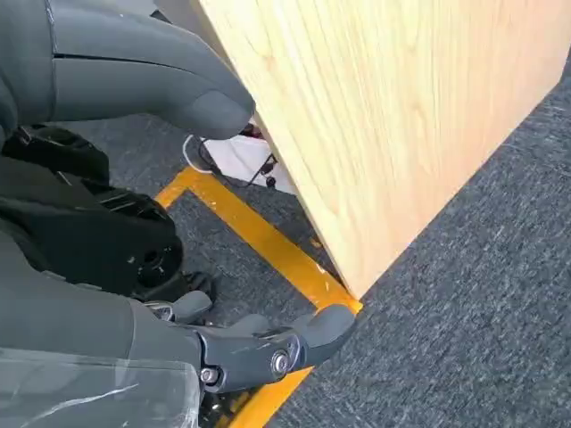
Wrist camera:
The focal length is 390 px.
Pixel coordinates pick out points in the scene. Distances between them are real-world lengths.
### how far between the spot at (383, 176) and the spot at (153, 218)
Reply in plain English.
The distance separating the spot at (383, 176) and the spot at (153, 218) is roughly 33 centimetres.

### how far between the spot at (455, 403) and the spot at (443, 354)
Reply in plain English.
The distance separating the spot at (455, 403) and the spot at (443, 354) is roughly 7 centimetres.

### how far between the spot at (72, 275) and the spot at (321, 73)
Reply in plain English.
The distance separating the spot at (72, 275) and the spot at (321, 73) is roughly 29 centimetres.

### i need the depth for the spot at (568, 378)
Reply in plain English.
Looking through the camera, the spot at (568, 378) is about 58 centimetres away.

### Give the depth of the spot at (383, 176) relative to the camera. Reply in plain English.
From where the picture was taken, the spot at (383, 176) is about 55 centimetres away.

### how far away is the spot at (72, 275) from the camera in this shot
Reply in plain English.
The distance from the camera to the spot at (72, 275) is 30 centimetres.

